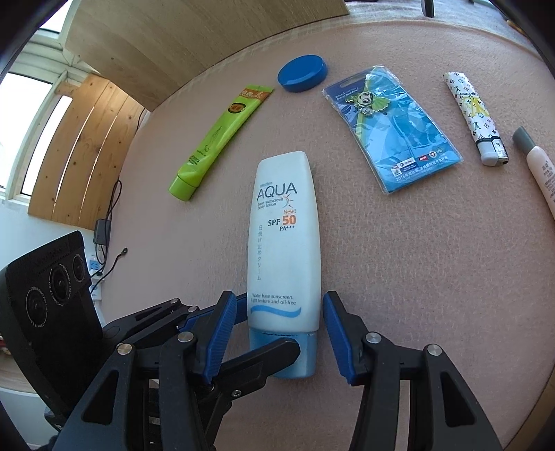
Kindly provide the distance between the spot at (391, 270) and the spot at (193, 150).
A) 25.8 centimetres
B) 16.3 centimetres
A

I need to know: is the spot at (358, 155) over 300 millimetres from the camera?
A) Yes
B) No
B

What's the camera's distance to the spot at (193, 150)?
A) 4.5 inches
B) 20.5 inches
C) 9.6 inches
C

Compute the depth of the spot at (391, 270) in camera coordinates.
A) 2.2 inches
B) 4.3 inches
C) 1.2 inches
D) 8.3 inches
B

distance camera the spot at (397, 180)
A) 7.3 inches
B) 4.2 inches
B

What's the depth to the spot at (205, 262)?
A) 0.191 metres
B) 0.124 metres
A

